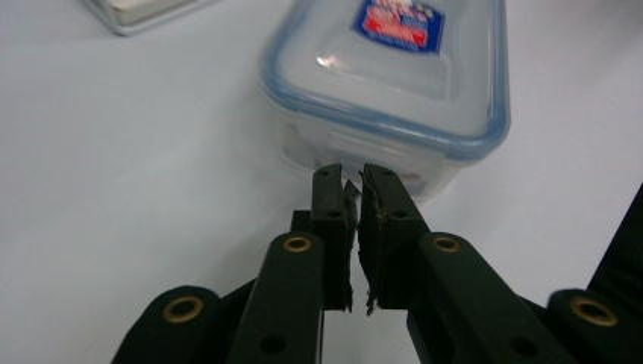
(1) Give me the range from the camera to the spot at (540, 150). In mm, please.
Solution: ~167 mm
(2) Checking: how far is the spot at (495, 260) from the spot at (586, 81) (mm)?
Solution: ~145 mm
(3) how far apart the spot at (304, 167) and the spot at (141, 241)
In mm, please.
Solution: ~72 mm
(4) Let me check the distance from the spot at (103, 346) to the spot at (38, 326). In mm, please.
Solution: ~23 mm
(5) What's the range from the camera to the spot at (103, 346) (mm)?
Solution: ~107 mm
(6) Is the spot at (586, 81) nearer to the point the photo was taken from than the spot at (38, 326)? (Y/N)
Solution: N
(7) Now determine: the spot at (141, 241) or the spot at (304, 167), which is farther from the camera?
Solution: the spot at (304, 167)
